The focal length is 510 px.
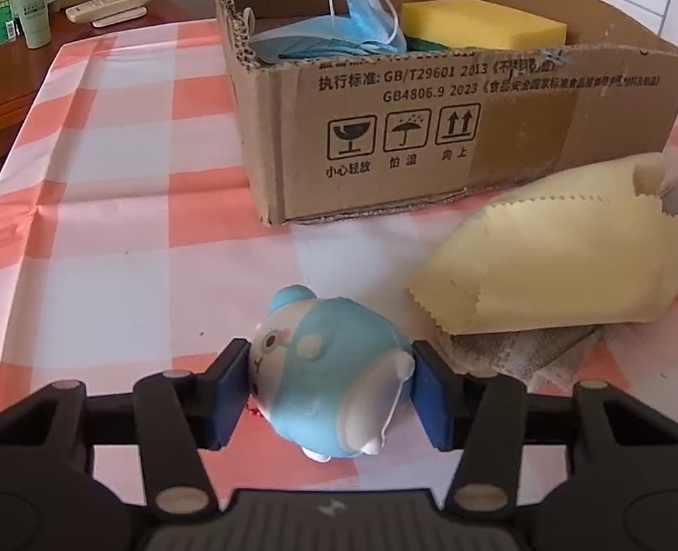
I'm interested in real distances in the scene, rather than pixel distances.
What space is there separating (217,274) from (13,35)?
0.574 metres

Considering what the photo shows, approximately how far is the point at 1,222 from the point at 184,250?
0.104 m

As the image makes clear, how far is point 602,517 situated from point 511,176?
20.8 centimetres

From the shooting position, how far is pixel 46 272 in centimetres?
19.3

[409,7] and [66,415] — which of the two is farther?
[409,7]

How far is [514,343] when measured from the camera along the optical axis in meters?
0.168

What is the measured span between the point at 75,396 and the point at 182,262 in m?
0.118

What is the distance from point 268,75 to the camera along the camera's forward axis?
0.536 ft

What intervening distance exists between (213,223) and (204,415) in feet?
0.446

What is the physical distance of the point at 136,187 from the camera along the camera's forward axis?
23.4cm

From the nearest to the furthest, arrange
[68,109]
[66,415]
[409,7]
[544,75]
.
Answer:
1. [66,415]
2. [544,75]
3. [68,109]
4. [409,7]

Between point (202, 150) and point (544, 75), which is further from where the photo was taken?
point (202, 150)

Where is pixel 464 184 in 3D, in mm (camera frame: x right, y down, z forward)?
(59, -42, 233)

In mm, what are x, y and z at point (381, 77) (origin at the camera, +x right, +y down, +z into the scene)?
(16, -73, 177)

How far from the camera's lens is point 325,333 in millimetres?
131

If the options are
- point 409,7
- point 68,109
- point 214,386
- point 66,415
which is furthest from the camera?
point 409,7

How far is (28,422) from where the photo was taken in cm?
8.1

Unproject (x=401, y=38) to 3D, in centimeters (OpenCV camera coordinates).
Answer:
(4.2, -15.5, 30.6)

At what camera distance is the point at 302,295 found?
0.505 feet

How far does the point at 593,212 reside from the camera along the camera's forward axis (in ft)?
0.593

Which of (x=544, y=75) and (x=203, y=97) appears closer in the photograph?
(x=544, y=75)

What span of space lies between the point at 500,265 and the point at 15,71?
1.803 ft

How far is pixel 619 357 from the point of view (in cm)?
18.0
